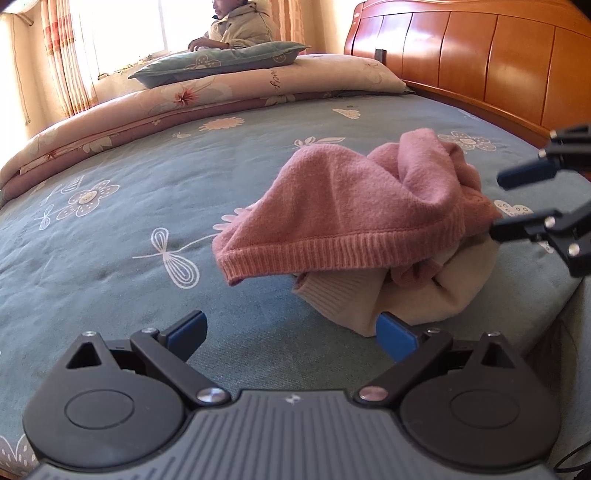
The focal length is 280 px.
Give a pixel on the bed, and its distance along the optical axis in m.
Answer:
(110,240), 0.361 m

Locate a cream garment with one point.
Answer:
(399, 295)

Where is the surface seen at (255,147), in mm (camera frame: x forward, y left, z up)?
(586, 83, 229)

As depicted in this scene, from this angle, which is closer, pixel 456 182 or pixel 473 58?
pixel 456 182

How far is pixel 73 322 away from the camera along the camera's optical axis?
24.5cm

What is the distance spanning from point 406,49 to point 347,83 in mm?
463

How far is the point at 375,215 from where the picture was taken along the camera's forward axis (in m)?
0.157

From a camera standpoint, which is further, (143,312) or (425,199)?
(143,312)

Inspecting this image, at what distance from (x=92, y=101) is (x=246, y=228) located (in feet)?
8.602

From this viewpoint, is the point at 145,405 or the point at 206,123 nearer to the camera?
the point at 145,405

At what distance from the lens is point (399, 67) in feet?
3.579

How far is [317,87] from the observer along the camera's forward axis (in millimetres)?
936

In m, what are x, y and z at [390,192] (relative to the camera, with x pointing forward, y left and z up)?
(0.147, -0.055, 0.032)

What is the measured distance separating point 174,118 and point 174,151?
33.8 cm

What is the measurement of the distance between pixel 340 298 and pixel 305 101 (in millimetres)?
956

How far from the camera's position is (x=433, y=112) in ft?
2.583

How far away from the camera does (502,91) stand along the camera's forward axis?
0.623 meters

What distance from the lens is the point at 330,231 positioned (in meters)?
0.189

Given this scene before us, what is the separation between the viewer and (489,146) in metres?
0.546
